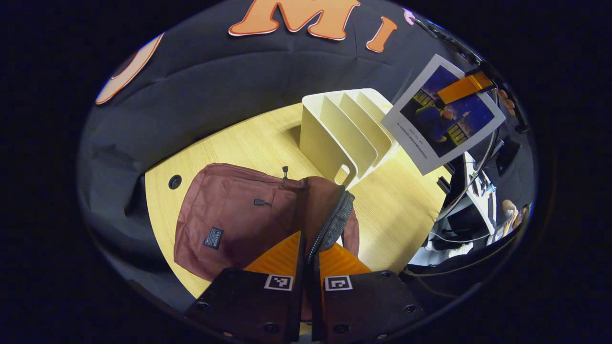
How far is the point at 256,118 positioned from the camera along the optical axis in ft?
1.755

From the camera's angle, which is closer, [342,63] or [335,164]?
[335,164]

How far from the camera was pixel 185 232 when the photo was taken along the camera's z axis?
0.205m

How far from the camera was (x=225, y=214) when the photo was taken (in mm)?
261

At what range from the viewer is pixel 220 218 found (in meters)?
0.254

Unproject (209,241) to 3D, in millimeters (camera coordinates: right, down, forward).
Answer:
(-177, 140, 219)

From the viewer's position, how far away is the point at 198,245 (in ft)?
0.669

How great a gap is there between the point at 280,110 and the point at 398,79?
0.927 meters

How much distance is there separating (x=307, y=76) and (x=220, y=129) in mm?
380

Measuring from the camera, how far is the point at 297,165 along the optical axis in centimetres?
43.9

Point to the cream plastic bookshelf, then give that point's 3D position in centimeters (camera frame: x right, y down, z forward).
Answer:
(342, 134), at (10.2, -12.8, 39.9)

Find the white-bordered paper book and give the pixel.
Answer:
[442,114]

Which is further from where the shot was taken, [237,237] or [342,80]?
[342,80]

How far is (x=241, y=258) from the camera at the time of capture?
226 millimetres

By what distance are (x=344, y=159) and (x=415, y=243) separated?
0.375 metres

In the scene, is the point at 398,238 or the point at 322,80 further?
the point at 322,80

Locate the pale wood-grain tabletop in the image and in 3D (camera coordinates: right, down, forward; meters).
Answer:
[397, 215], at (0.274, 0.136, 0.383)

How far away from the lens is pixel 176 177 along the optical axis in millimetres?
357

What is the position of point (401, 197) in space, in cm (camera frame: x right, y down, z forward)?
(31.0, 8.3, 41.9)

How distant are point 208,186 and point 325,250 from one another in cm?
27.3

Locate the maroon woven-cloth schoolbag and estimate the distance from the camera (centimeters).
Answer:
[239, 215], 26.8 centimeters
